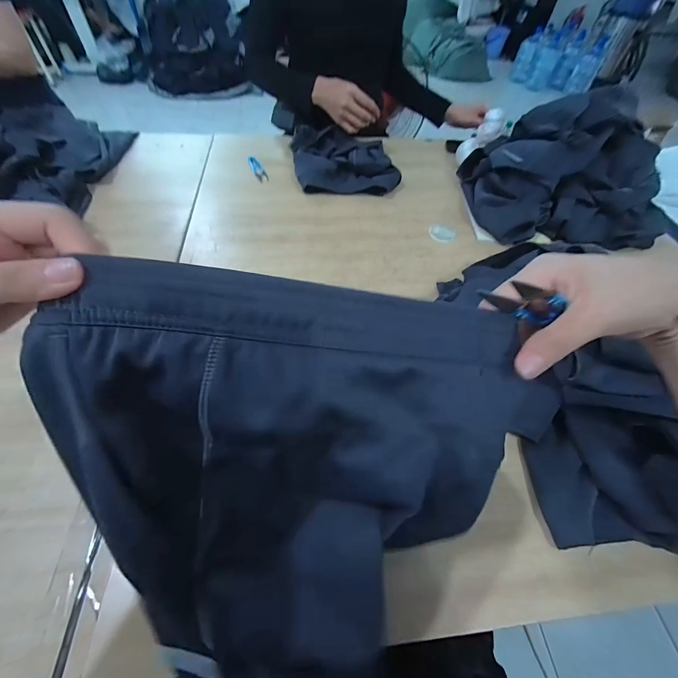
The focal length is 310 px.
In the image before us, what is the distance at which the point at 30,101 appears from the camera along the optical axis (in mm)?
877

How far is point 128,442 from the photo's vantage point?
15.8 cm

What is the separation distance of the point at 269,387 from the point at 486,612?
1.333 ft

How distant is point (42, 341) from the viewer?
0.476 ft

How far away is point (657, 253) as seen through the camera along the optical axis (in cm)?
75.1

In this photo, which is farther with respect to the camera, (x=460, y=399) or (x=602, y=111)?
(x=602, y=111)

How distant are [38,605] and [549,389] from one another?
26.79 inches

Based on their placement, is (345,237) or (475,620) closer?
(475,620)

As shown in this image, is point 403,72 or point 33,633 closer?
point 33,633

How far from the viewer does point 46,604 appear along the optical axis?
335mm

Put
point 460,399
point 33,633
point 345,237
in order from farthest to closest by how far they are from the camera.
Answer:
point 345,237 → point 33,633 → point 460,399

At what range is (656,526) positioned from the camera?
1.234ft

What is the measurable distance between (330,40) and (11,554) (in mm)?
1138

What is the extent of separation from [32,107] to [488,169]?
4.174 ft

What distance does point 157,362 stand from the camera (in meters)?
0.15

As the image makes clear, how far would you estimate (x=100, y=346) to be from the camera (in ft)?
0.48

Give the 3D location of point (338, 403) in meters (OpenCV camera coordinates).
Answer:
(0.000, 0.036, 0.171)

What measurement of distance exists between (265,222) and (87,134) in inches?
22.51

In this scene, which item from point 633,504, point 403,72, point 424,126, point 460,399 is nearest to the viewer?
point 460,399

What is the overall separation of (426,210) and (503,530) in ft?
2.31

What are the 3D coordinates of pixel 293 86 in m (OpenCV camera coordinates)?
(-0.128, -0.699, 0.859)

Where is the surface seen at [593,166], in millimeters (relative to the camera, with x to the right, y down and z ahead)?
(642, -434, 781)

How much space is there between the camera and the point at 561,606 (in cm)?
37.2
